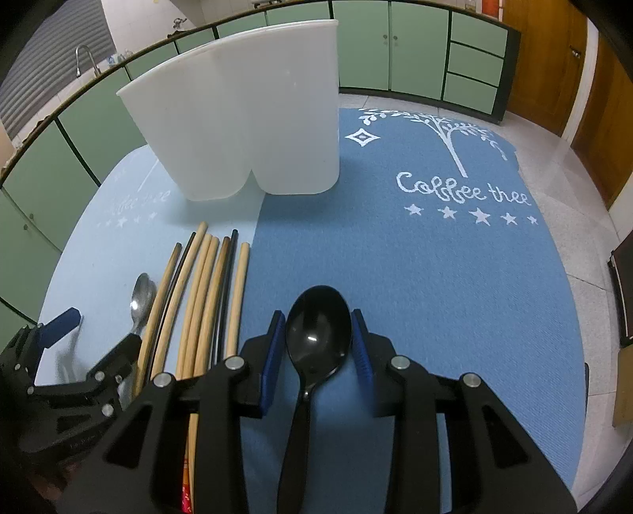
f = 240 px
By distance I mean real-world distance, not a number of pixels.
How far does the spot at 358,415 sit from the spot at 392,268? About 8.4 cm.
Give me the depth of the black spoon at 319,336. About 10.7 cm.
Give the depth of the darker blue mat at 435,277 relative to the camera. About 13.3 cm.
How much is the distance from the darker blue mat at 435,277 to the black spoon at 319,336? About 7.8 cm.
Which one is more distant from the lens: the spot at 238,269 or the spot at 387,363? The spot at 238,269.
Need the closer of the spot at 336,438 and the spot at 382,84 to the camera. The spot at 336,438.
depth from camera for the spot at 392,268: About 13.9 cm.
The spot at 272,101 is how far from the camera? About 11.1 cm.
